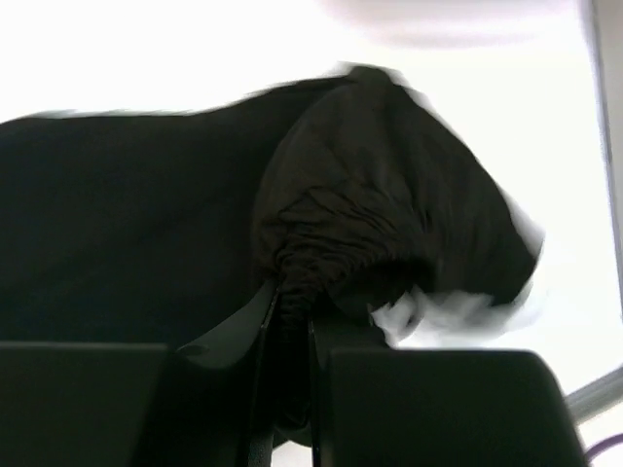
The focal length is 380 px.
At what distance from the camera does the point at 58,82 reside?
229 mm

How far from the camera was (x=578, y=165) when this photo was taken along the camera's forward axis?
1.258 feet

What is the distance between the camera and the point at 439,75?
0.319 meters

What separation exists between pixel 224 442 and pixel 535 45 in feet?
1.407

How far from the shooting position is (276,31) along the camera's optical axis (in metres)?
0.267

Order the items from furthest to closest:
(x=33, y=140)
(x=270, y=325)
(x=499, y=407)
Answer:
1. (x=33, y=140)
2. (x=270, y=325)
3. (x=499, y=407)

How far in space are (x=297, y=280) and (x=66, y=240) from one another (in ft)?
0.588

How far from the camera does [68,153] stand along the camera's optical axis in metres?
0.227

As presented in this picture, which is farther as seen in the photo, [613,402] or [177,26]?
[613,402]

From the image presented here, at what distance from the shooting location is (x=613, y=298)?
1.368 feet

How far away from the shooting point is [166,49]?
0.245m

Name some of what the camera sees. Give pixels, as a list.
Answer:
- gathered waistband [342, 253]

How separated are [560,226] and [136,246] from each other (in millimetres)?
390

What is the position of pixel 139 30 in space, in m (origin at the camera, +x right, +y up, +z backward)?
(-0.108, 0.131, -0.239)

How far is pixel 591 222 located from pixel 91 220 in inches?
18.19

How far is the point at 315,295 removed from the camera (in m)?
0.117

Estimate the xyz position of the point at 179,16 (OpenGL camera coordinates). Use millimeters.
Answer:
(-85, 143, -245)

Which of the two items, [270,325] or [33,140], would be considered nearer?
[270,325]
